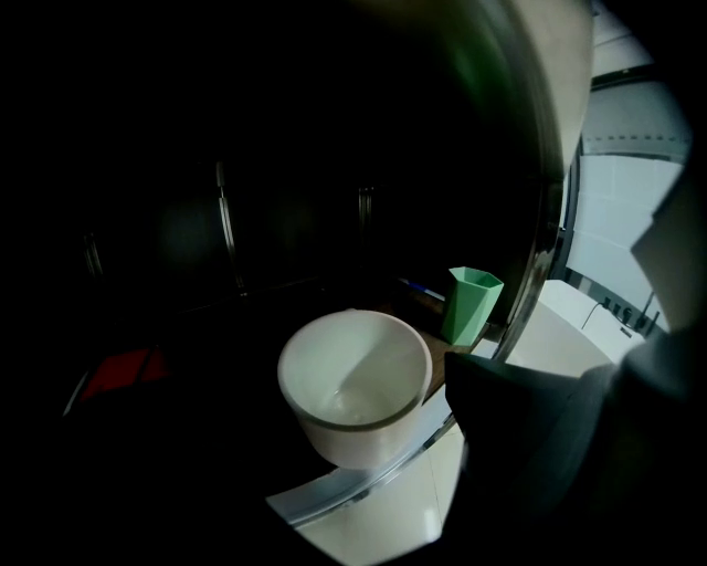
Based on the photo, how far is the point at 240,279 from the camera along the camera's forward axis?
0.343 meters

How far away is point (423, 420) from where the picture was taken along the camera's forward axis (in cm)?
11.9

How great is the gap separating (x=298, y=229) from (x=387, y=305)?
0.276m

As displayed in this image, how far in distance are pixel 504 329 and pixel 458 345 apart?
10.8cm

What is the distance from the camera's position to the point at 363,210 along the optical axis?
46.7 centimetres

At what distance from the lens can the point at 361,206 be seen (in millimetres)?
461

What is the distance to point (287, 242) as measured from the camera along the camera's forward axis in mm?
383

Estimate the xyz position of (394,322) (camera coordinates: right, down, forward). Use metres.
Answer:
(0.030, 0.030, 0.119)

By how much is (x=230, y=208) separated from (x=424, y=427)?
0.472m

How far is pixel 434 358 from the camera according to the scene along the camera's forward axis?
18.1 centimetres

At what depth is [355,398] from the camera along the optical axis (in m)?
0.126

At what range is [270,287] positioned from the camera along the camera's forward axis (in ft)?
1.239

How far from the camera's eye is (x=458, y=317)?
0.606ft

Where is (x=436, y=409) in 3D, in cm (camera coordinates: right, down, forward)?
(7.9, 12.3, 12.7)

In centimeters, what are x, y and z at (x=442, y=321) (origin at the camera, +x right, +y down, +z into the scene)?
(12.3, 5.6, 21.6)
